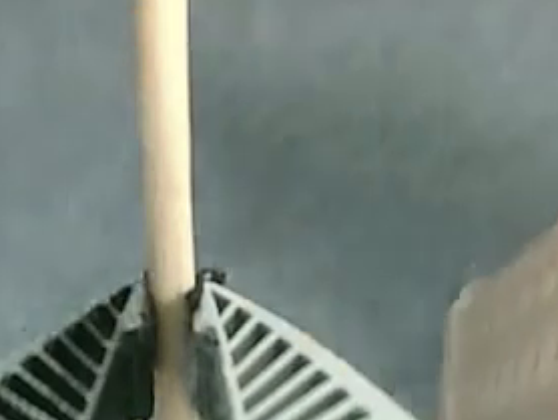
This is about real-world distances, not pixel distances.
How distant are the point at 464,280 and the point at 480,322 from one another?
37 millimetres

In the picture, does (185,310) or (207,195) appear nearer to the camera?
(185,310)

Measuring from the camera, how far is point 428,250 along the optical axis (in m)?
0.381

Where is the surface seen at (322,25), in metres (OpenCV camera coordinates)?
(0.020, -0.084, 0.412)

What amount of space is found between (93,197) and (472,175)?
0.529 ft

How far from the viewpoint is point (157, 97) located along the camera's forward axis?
0.376ft

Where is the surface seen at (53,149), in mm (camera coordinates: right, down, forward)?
(-95, -25, 372)

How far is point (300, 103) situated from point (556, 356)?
0.168 metres

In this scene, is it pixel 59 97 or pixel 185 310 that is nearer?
pixel 185 310

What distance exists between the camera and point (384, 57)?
16.13 inches

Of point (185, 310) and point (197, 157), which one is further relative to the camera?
point (197, 157)

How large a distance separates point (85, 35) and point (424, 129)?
0.507 feet

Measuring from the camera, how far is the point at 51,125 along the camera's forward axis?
1.233 ft

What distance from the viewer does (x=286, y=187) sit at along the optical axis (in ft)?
1.252

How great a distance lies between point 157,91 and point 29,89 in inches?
11.17

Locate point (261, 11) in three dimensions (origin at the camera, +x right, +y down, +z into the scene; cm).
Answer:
(-0.8, -9.0, 41.0)

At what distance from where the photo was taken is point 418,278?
0.376 meters

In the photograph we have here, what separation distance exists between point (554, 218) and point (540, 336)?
4.71 inches

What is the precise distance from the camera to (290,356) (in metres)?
0.107

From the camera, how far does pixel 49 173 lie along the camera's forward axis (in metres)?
0.368

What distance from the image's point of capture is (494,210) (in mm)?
392
